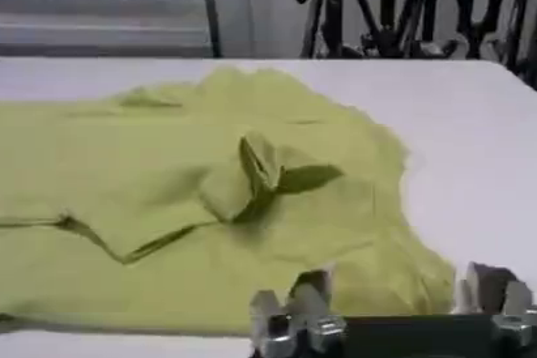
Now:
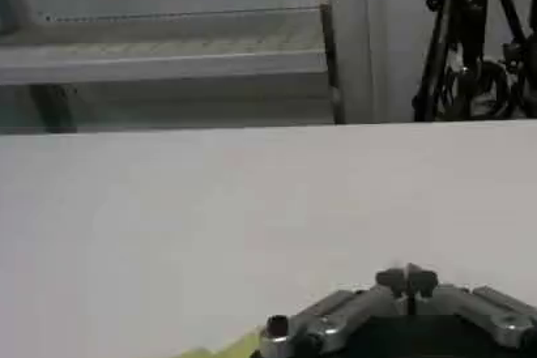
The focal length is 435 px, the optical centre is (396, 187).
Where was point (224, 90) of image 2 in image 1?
hidden
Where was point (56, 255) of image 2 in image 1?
[16, 108]
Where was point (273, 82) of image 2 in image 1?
hidden
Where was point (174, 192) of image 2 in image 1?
[95, 85]
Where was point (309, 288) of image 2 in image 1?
[189, 117]
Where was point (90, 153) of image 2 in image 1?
[18, 67]
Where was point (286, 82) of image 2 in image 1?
hidden
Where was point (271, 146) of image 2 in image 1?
[164, 67]
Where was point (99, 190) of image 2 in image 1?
[35, 83]
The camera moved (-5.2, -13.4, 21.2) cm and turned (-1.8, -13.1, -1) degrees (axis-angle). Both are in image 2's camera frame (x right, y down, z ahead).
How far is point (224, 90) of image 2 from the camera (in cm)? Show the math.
In image 1: hidden, so can't triangulate
Depth ≈ 118.7 cm
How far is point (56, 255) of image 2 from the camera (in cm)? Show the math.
In image 1: (16, 108)
Lens distortion: too large to triangulate
Depth ≈ 25.6 cm
